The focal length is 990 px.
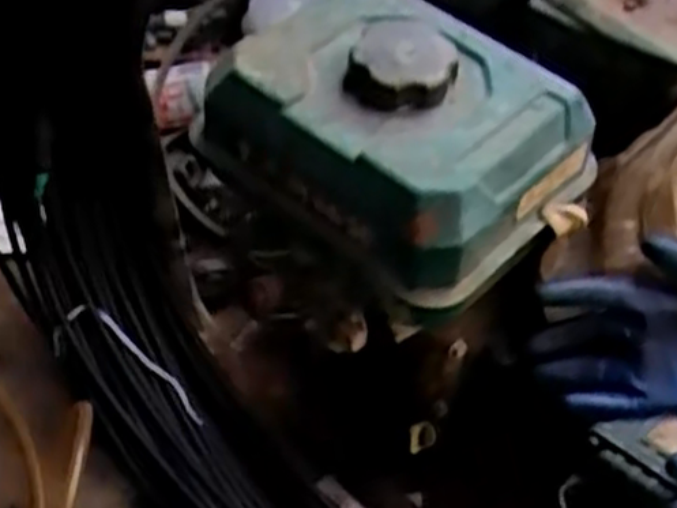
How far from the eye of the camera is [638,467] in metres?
0.65

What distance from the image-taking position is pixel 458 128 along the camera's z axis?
0.63m

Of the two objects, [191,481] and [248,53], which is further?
[191,481]

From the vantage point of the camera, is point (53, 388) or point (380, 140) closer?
point (380, 140)

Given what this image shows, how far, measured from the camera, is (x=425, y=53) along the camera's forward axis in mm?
638

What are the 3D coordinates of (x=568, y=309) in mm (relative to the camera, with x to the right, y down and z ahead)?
(161, 39, 690)

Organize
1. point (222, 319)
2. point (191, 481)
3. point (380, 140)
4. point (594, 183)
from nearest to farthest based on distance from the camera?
1. point (380, 140)
2. point (594, 183)
3. point (191, 481)
4. point (222, 319)

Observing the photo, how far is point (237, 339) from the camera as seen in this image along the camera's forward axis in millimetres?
932

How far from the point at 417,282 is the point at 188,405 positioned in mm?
252

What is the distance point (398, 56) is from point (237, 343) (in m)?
0.39

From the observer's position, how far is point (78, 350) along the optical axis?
2.473ft

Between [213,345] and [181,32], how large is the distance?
367 mm

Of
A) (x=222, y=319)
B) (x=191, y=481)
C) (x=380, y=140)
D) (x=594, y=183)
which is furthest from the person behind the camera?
(x=222, y=319)

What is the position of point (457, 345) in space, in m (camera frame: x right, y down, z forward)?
(0.084, 0.065, 0.702)

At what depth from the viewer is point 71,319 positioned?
745 mm

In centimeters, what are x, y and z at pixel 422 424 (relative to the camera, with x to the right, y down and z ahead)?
(6.7, 13.5, 78.2)

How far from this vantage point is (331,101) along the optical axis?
651 mm

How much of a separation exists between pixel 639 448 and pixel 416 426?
0.19 meters

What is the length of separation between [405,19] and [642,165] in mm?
193

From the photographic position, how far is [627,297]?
0.67 metres

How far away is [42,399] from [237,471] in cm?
17.0

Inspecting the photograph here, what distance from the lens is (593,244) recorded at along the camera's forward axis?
0.72m

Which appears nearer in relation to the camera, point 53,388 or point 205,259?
point 53,388
